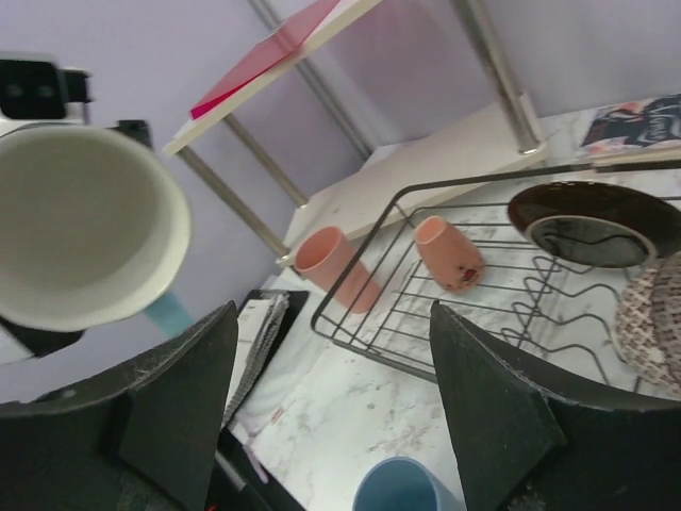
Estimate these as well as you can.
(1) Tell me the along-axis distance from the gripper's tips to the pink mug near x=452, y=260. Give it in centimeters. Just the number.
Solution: 23.8
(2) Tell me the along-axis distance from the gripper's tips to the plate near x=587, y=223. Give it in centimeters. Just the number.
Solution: 17.8
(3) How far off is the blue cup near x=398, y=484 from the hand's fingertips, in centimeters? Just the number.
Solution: 28.2
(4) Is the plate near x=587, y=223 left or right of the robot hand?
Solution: right
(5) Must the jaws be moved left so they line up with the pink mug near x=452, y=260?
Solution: no
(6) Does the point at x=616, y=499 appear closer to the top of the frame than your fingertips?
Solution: no
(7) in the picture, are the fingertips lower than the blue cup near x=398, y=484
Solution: no
